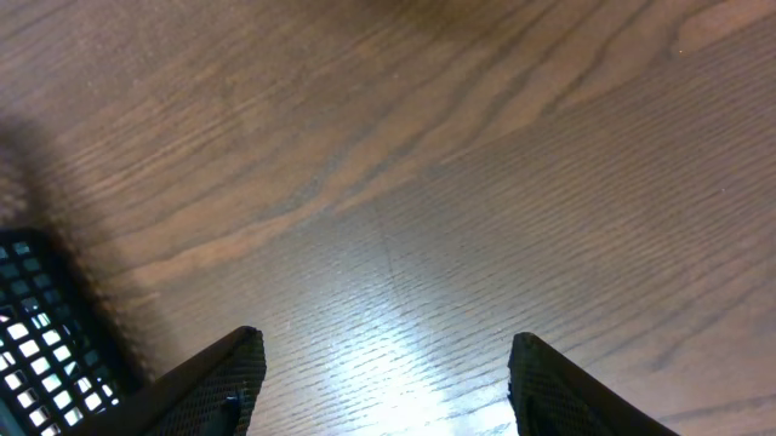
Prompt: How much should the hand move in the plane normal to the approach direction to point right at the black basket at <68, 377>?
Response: It's 19.8 cm left and 12.2 cm down in the gripper's frame.

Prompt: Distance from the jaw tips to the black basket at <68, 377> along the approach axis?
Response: The black basket at <68, 377>: 10.7 cm.

